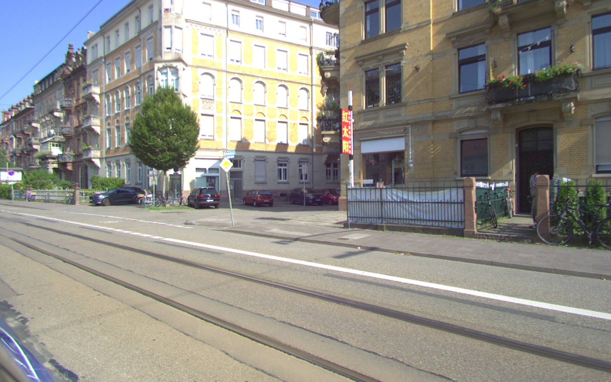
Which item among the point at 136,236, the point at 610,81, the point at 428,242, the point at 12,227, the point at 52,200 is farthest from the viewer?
the point at 52,200

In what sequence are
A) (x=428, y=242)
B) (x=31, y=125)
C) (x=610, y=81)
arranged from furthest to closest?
(x=31, y=125) → (x=610, y=81) → (x=428, y=242)

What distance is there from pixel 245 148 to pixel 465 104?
2333 centimetres

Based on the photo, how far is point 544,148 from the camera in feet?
57.7

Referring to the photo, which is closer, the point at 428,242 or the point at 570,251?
the point at 570,251

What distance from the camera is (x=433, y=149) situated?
637 inches

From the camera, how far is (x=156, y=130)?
956 inches

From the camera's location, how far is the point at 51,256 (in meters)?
7.75

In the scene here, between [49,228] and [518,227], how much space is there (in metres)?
16.8

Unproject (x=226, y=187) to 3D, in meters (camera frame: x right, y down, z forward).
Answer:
(-7.70, -0.29, 33.64)

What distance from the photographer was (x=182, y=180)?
31.8 metres

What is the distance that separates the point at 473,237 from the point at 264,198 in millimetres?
21170

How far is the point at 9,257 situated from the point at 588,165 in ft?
58.2

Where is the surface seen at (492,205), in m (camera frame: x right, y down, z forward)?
(5.82, 0.45, 10.96)

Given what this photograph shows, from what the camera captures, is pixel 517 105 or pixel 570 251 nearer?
pixel 570 251

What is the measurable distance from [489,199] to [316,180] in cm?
2845

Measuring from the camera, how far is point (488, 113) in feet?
47.7

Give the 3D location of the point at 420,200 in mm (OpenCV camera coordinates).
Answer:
(3489, 280, 10555)

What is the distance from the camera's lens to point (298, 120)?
3760 centimetres

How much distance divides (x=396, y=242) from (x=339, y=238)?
1.69 metres

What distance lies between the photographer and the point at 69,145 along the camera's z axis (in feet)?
158

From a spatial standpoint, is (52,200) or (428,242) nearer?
(428,242)

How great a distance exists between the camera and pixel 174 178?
29.1 m
